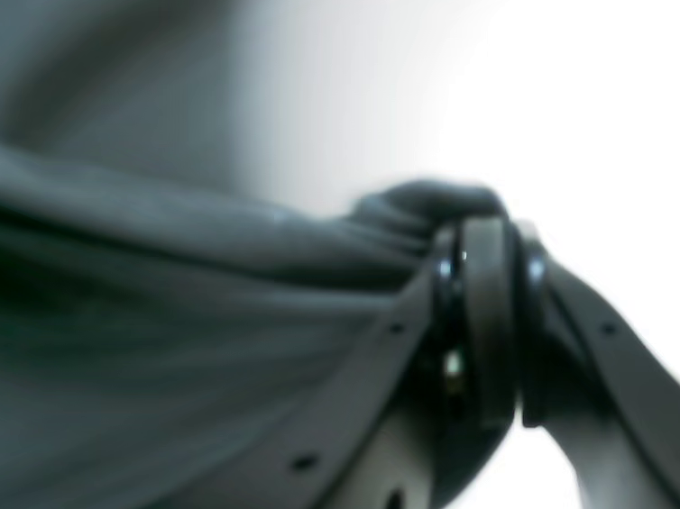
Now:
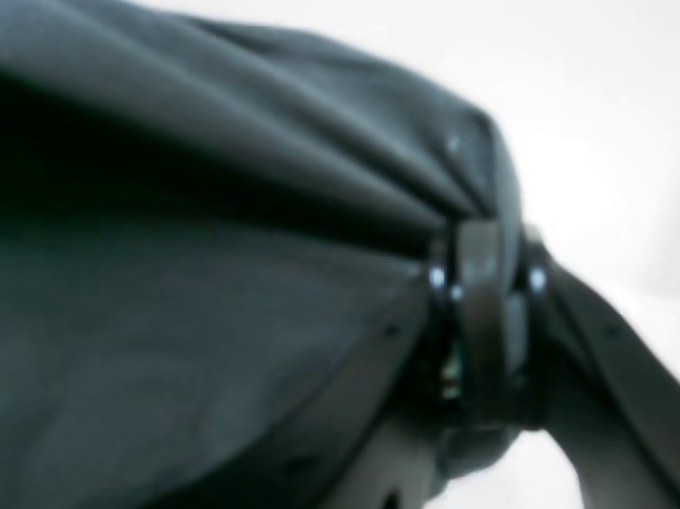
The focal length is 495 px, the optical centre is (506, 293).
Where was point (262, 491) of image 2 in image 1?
on the gripper
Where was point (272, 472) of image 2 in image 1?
on the gripper
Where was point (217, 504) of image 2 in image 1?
on the gripper
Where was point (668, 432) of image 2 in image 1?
on the gripper
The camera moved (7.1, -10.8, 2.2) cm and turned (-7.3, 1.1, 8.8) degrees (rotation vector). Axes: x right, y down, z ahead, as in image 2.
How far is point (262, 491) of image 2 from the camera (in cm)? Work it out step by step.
Same point in image 1: it moves with the camera, so can't triangulate
Depth ≈ 5.4 cm
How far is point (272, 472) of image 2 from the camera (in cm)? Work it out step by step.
Same point in image 1: it moves with the camera, so can't triangulate
Depth ≈ 5.7 cm
